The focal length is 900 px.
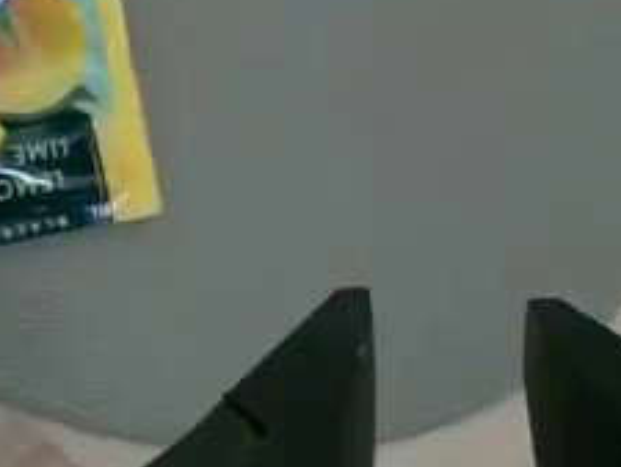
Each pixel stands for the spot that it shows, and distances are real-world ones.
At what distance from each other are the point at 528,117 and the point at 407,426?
103 mm

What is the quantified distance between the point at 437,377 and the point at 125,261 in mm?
96

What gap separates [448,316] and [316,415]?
187mm

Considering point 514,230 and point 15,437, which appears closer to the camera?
point 15,437

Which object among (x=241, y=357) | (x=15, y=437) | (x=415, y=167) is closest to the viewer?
(x=15, y=437)

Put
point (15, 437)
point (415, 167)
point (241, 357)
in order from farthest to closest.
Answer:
point (415, 167) → point (241, 357) → point (15, 437)

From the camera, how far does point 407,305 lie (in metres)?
0.250

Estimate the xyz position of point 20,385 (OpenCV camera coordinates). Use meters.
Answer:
(-0.061, 0.032, 0.198)

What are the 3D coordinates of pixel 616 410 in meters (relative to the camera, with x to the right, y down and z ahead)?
(0.027, 0.015, 0.076)

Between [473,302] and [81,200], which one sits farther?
[473,302]

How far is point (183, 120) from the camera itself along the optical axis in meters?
0.218

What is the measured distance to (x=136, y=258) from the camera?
0.212 metres

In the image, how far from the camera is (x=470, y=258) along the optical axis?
262 millimetres

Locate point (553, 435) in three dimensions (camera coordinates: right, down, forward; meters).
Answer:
(0.026, 0.021, 0.094)

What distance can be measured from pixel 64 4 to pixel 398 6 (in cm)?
9.7

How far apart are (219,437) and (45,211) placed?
0.136 metres

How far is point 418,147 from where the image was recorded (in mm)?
254

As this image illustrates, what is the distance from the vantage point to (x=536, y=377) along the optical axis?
0.324ft

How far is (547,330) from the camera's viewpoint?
3.77 inches

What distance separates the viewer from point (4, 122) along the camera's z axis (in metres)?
0.192

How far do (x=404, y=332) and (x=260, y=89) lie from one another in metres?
0.078

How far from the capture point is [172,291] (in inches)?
8.50
